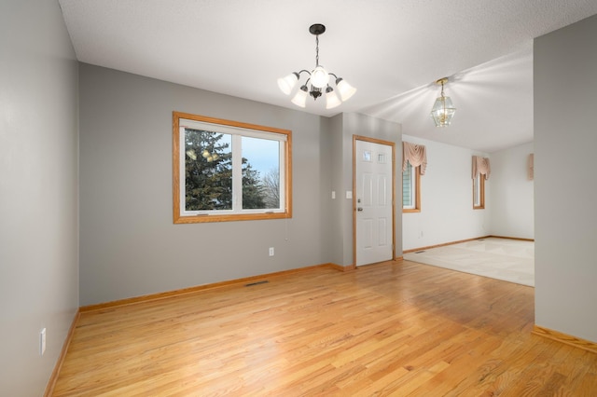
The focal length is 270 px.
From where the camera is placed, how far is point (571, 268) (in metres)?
2.15

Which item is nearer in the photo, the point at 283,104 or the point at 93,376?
the point at 93,376

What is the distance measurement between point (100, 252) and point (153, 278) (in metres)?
0.61

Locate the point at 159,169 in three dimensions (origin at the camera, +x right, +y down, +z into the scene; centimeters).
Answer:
(-162, -34, 316)

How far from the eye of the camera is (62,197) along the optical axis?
2027mm

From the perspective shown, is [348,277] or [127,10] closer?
[127,10]

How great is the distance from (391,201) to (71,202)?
451 cm

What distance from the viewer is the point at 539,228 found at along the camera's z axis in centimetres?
232

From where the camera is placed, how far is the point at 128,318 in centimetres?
263

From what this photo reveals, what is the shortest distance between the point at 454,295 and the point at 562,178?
1685 millimetres

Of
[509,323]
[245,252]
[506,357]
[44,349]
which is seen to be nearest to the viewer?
[44,349]

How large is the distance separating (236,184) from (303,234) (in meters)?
1.33

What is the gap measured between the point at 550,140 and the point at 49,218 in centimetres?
376

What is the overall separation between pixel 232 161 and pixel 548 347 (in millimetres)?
3667

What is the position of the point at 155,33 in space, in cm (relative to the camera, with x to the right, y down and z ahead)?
(-122, -141, 231)

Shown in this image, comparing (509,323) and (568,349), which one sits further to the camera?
(509,323)

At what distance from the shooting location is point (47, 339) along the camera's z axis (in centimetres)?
158

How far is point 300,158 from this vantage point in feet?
14.0

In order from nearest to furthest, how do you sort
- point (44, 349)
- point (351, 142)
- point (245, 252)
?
point (44, 349) < point (245, 252) < point (351, 142)

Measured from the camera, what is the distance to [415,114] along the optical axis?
15.5 feet

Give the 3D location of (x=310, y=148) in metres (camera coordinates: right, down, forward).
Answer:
(0.19, -0.81, 4.38)

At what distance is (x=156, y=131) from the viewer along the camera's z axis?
3152mm

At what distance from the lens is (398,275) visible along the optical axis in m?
4.06
